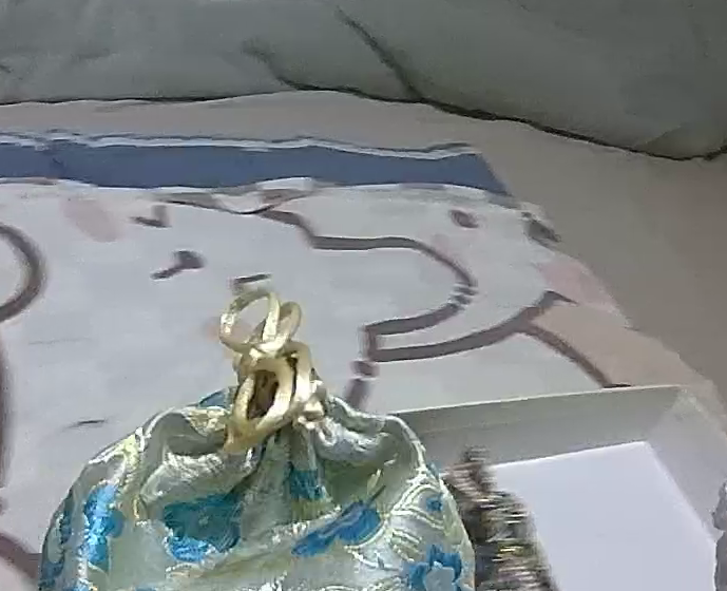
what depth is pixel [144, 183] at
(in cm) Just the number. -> 54.1
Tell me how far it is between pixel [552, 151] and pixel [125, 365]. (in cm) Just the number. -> 65.1
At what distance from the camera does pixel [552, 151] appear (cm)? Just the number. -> 90.6
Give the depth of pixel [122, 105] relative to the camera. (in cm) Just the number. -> 66.0
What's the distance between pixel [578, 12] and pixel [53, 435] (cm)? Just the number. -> 93.9
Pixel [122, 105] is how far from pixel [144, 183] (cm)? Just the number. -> 15.9
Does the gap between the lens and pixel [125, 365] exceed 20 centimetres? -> Yes.
